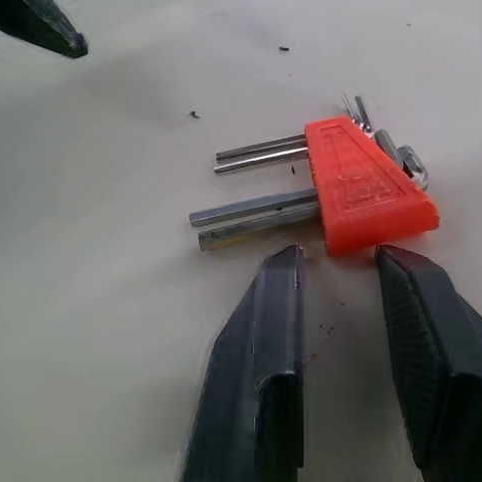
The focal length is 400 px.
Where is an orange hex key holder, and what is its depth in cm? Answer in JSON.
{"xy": [370, 200], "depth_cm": 9.7}
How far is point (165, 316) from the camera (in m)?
0.10
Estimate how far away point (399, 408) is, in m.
0.08
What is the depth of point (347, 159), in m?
0.11
